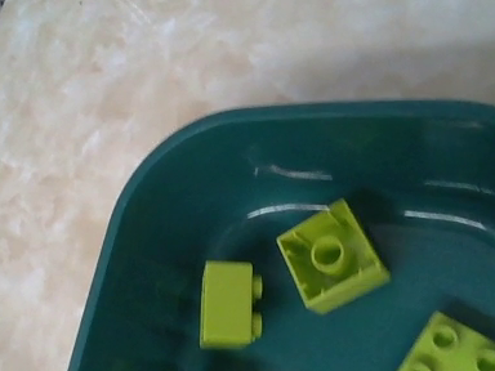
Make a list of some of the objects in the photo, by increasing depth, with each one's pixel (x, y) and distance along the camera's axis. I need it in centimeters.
green toy brick: [331, 260]; 20.1 cm
green toy brick: [228, 318]; 20.2 cm

